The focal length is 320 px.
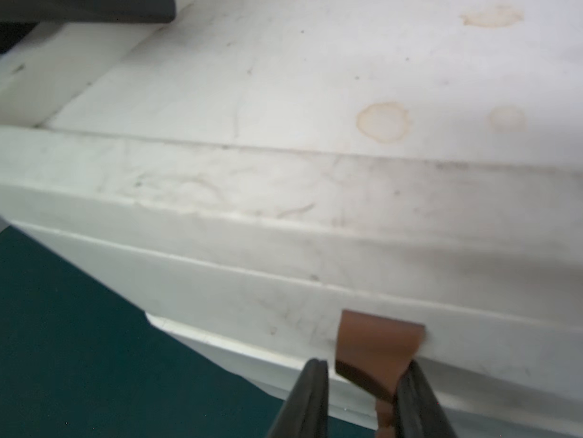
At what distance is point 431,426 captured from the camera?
66mm

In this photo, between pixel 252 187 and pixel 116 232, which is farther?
pixel 116 232

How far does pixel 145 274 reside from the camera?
102 mm

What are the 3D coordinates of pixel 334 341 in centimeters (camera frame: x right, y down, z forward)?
(1.3, 3.2, 9.2)

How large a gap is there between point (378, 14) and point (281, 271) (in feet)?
0.34

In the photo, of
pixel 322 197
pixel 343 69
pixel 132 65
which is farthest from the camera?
pixel 132 65

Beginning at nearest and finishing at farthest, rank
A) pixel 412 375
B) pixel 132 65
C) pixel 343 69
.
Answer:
pixel 412 375 < pixel 343 69 < pixel 132 65

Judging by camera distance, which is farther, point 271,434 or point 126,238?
point 126,238

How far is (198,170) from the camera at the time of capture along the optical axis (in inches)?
2.90

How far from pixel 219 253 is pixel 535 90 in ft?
0.29

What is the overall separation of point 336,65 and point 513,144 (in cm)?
6.1

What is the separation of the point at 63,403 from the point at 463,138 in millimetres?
400

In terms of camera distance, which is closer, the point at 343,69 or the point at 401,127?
the point at 401,127

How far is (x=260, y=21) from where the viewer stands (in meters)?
0.14

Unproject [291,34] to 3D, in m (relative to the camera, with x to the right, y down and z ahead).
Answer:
(0.001, -0.067, 0.123)

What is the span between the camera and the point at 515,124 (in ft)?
0.23

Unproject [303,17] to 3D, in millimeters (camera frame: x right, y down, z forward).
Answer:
(5, -78, 129)

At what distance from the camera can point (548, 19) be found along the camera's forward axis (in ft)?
0.28

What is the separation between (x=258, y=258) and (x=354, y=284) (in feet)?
0.07

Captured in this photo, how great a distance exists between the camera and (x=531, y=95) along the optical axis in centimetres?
7.3

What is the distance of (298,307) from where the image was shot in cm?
8.5

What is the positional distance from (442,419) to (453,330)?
1.9 cm

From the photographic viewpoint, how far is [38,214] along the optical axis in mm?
100
